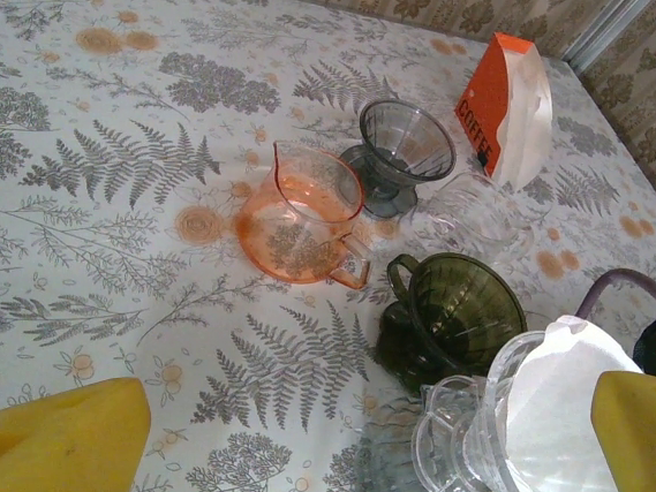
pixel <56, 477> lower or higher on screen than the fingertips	Lower.
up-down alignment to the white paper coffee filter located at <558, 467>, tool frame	11.1 cm down.
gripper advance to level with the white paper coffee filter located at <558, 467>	6.5 cm.
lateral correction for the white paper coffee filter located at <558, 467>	Right.
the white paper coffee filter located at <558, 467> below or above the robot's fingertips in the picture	Below.
